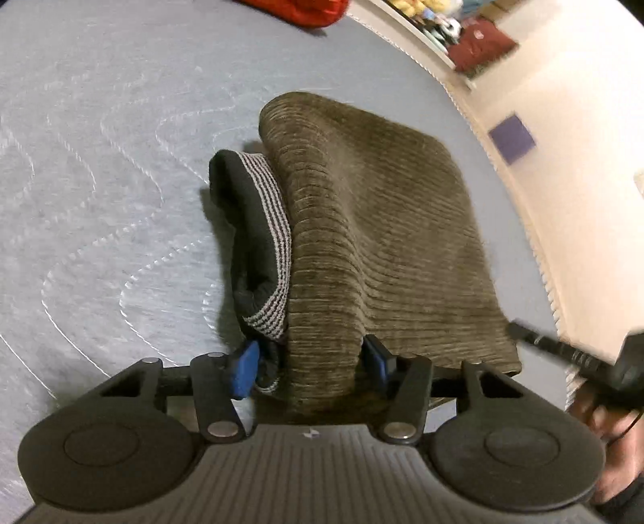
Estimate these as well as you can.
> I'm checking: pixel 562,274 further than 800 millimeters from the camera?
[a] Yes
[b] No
[a]
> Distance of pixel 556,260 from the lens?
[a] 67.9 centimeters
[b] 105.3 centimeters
[b]
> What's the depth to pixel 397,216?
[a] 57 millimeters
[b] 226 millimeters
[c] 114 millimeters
[b]
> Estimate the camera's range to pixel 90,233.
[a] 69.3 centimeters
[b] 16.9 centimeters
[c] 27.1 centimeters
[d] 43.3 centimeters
[b]
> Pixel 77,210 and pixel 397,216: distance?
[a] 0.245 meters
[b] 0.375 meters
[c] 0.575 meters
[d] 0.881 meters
[a]
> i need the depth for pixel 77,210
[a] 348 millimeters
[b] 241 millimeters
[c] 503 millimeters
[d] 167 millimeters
[d]
